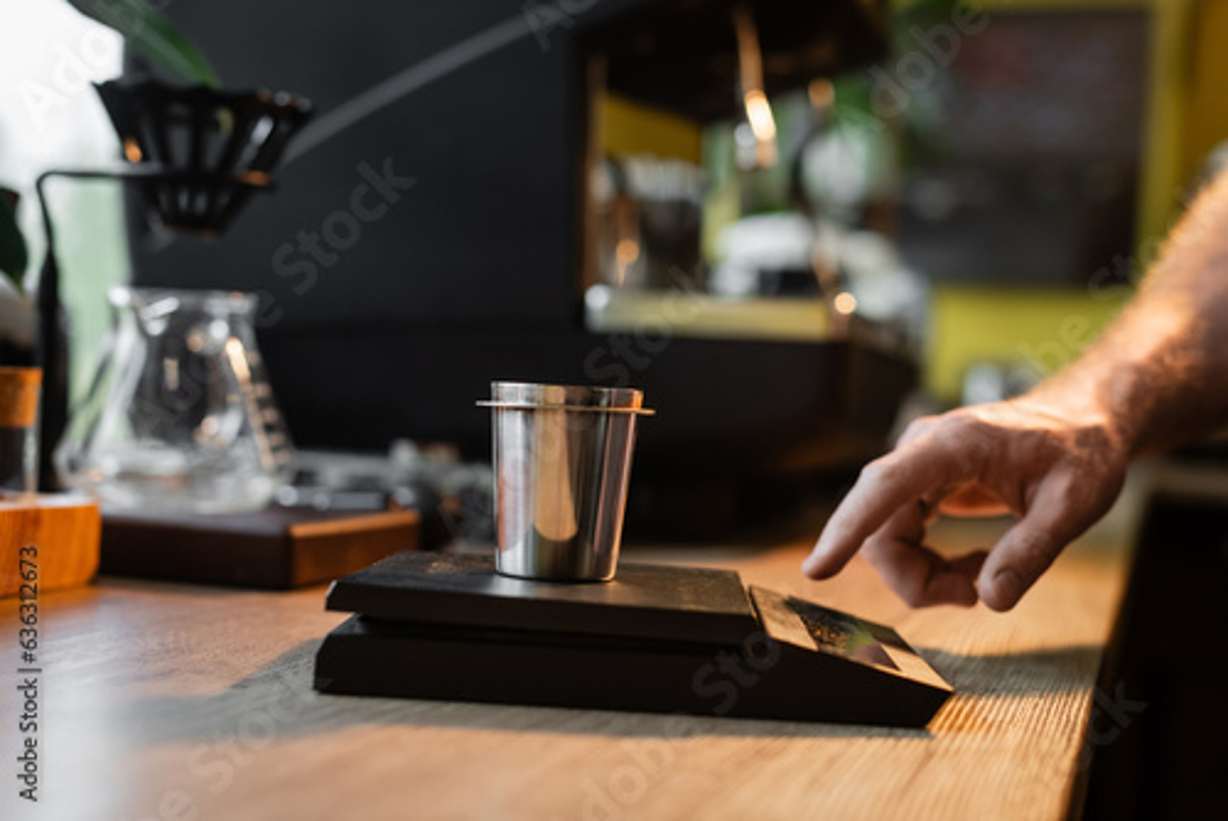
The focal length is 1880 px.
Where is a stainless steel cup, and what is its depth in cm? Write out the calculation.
Position in the image: (561, 478)
Opposite edges: (556, 578), (566, 387)
Apparent size = √((566 − 556)² + (578 − 387)²) = 191 px
Physical size ≈ 7.2 cm
Depth = focal length × physical size / apparent size = 1880 × 7.2 / 191 = 70.9 cm
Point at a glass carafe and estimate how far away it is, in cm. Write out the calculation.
Position in the image: (178, 409)
Opposite edges: (170, 510), (187, 291)
Apparent size = √((187 − 170)² + (510 − 291)²) = 220 px
Physical size ≈ 10.8 cm
Depth = focal length × physical size / apparent size = 1880 × 10.8 / 220 = 92.3 cm
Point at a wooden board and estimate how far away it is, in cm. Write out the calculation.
Position in the image: (254, 544)
Opposite edges: (104, 549), (418, 539)
Apparent size = √((418 − 104)² + (549 − 539)²) = 314 px
Physical size ≈ 14.3 cm
Depth = focal length × physical size / apparent size = 1880 × 14.3 / 314 = 85.6 cm
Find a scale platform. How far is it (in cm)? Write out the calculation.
Position in the image: (615, 645)
Opposite edges: (340, 625), (949, 689)
Apparent size = √((949 − 340)² + (689 − 625)²) = 612 px
Physical size ≈ 21.5 cm
Depth = focal length × physical size / apparent size = 1880 × 21.5 / 612 = 66.0 cm
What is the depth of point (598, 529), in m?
0.704
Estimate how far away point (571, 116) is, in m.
1.071
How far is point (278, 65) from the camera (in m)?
1.166
